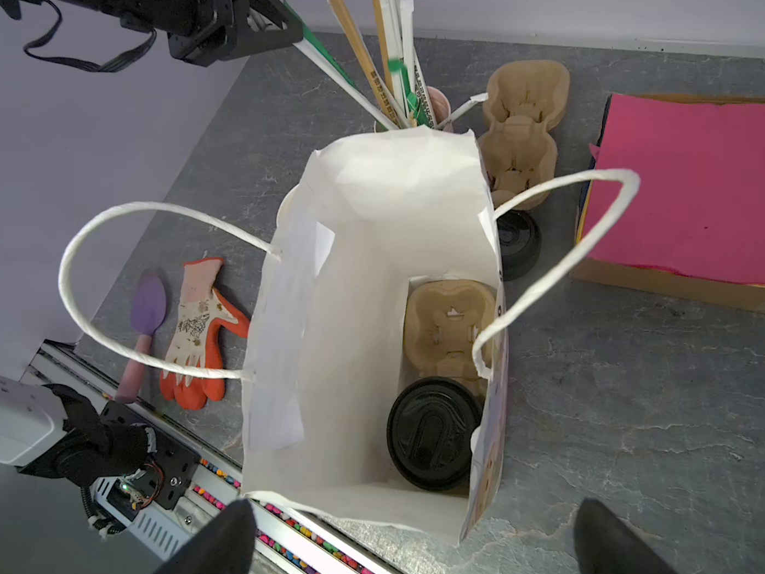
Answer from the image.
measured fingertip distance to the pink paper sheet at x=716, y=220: 44.4 centimeters.
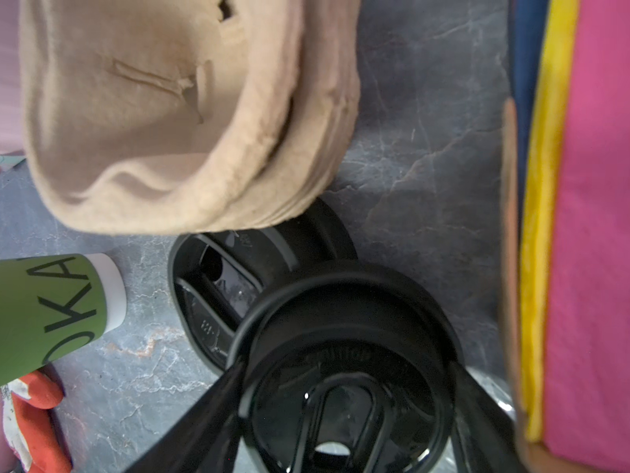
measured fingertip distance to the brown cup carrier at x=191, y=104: 11.4 centimeters.
